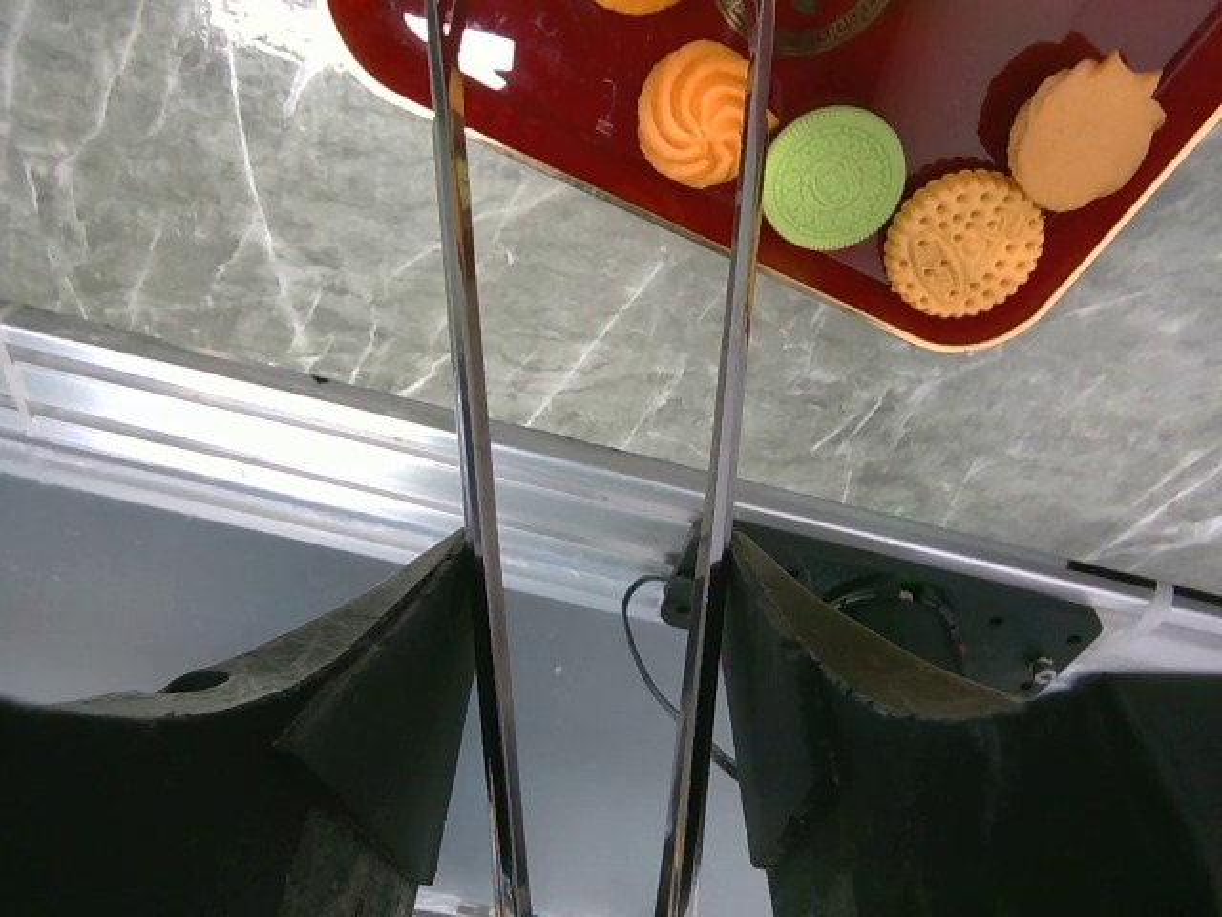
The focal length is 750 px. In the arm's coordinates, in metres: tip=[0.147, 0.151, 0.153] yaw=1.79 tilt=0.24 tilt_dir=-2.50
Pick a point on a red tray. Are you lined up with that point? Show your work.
Red tray: at (948, 67)
Spot straight below the gripper: (655, 255)
Gap right in the picture ~ 0.085 m
Gap up in the picture ~ 0.062 m
Picture right, in the arm's axes = (cos(yaw), sin(yaw)) = (cos(1.79), sin(1.79)) = (-0.217, 0.976)
Picture up, in the arm's axes = (-sin(yaw), cos(yaw)) = (-0.976, -0.217)
Move = gap right * picture right + gap up * picture up = 0.085 * (-0.217, 0.976) + 0.062 * (-0.976, -0.217) = (-0.079, 0.070) m
New position = tip + move = (0.147, 0.151) + (-0.079, 0.070) = (0.068, 0.221) m
Distance to move = sqrt((-0.079)**2 + 0.070**2) = 0.106 m
Lined up (within 0.02 m)? 0.106 >= 0.02, so no
